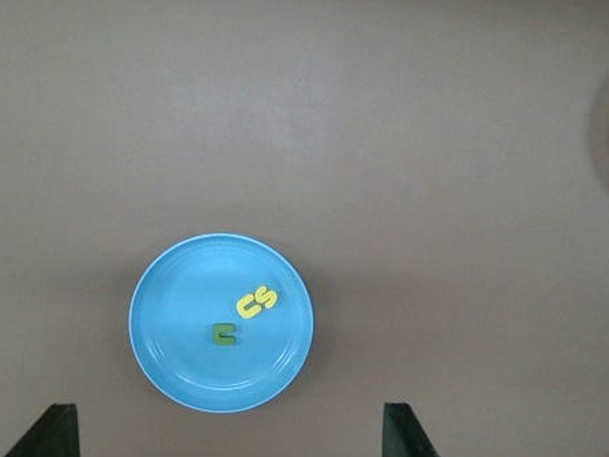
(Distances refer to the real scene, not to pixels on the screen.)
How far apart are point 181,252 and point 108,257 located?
0.08 m

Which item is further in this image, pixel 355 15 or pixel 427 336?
pixel 427 336

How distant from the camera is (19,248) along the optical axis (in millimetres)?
545

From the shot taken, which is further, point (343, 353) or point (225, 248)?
point (343, 353)

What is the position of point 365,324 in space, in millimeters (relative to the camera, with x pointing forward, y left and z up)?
(593, -68, -108)

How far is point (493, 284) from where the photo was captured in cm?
60.3

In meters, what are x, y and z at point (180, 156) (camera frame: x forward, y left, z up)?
(0.552, 0.135, 0.078)

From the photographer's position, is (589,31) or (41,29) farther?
(589,31)

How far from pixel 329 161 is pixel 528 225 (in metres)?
0.24

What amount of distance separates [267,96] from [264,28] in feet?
0.24

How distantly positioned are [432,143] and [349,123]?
94 millimetres

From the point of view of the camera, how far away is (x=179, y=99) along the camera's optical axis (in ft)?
1.79

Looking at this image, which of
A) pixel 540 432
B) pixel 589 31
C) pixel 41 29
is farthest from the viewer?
pixel 540 432

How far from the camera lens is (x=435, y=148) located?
0.58 m

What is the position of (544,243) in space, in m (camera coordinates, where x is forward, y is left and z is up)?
(0.603, -0.270, -0.016)

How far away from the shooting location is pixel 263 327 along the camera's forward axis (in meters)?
0.57

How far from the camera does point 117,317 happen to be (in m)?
0.56

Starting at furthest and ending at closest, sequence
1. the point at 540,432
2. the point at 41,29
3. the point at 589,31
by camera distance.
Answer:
the point at 540,432
the point at 589,31
the point at 41,29

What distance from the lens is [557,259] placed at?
1.991 feet

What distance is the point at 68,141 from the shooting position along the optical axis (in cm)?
53.8

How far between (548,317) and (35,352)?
0.58m

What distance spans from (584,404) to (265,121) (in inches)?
19.44

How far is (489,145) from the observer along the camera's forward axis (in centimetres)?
58.4
